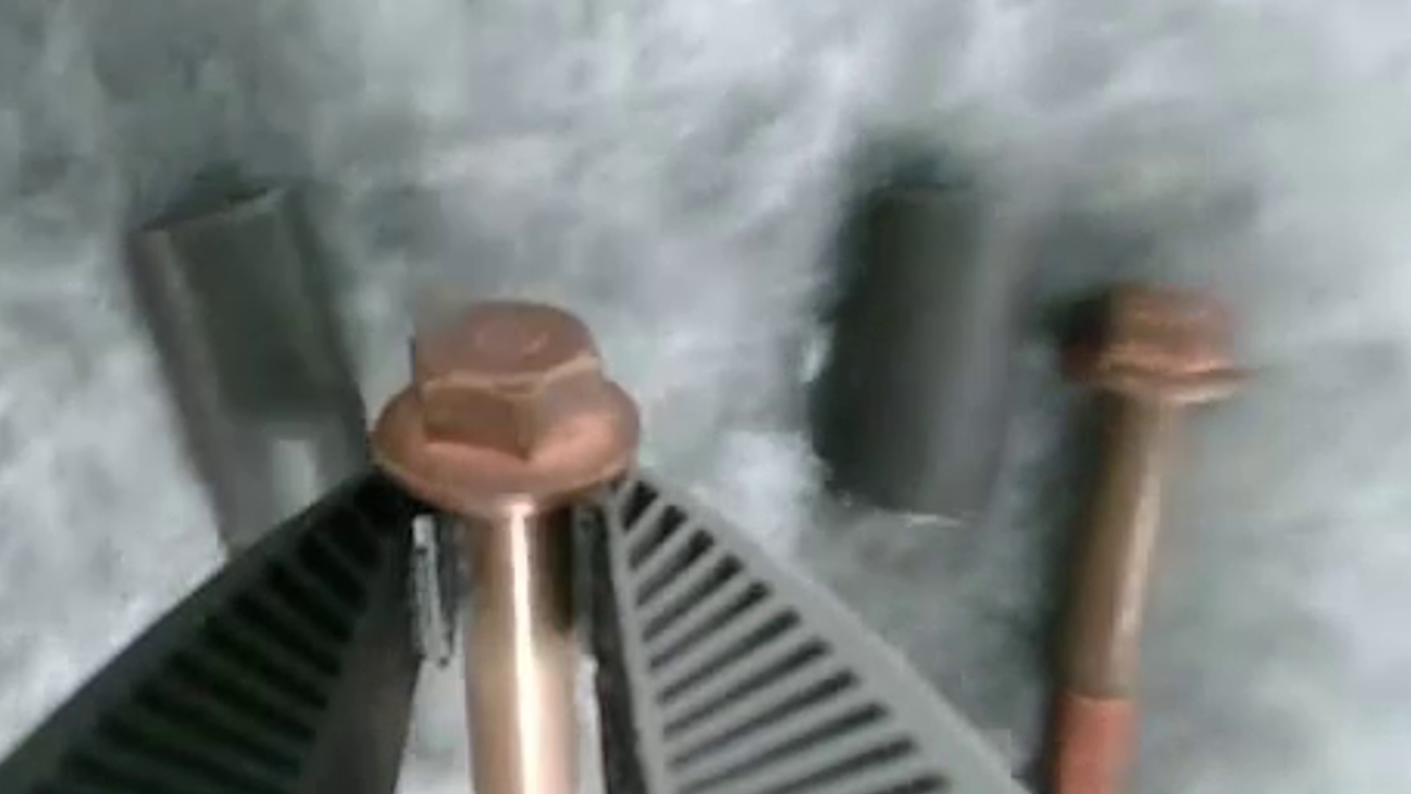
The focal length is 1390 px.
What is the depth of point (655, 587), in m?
0.112
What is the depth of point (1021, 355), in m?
0.163
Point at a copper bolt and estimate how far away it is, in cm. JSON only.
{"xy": [507, 407], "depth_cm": 11.3}
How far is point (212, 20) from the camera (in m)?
0.141
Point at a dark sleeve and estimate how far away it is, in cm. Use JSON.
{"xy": [246, 336], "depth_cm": 13.4}
